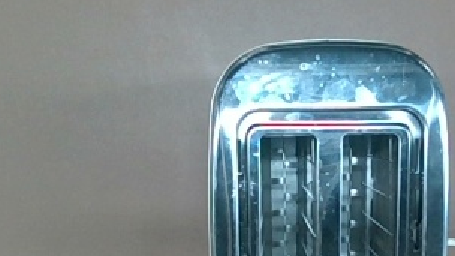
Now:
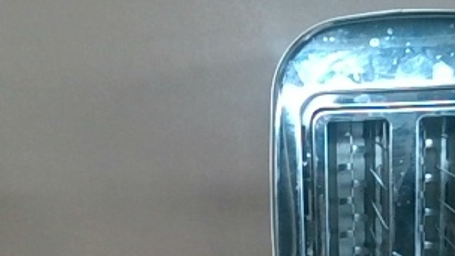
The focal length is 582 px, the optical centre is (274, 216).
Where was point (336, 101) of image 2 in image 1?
[269, 118]
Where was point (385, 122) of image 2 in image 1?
[313, 138]
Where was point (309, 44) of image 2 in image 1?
[245, 66]
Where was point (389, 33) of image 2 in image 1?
[317, 59]
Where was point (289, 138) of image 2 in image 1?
[226, 150]
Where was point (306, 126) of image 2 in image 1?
[241, 140]
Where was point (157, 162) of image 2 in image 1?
[99, 175]
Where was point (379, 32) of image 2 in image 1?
[308, 57]
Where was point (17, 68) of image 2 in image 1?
out of view
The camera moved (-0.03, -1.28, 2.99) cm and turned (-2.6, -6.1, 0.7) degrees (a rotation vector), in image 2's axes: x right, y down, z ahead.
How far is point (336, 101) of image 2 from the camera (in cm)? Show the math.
Match in image 1: (269, 118)
Lens distortion: small
Without the rotation = (269, 118) rotated by (2.6, 6.1, -0.7) degrees = (330, 90)
Parallax in y = 90 - 101 = -11 px
Pixels from centre = 90 - 216 = -126 px
Depth = (focal length · move down - pixels from centre · move ahead) / parallax = (582 · (-1.28) - (-126) · 2.99) / (-11) = (-744.96 - (-376.74)) / (-11) = -368.22 / (-11) = 33.5 cm
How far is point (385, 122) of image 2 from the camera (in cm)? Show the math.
Match in image 1: (313, 138)
Lens distortion: small
Without the rotation = (313, 138) rotated by (2.6, 6.1, -0.7) degrees = (375, 109)
Parallax in y = 109 - 122 = -13 px
Pixels from centre = 109 - 216 = -107 px
Depth = (focal length · move down - pixels from centre · move ahead) / parallax = (582 · (-1.28) - (-107) · 2.99) / (-13) = (-744.96 - (-319.93)) / (-13) = -425.03 / (-13) = 32.7 cm
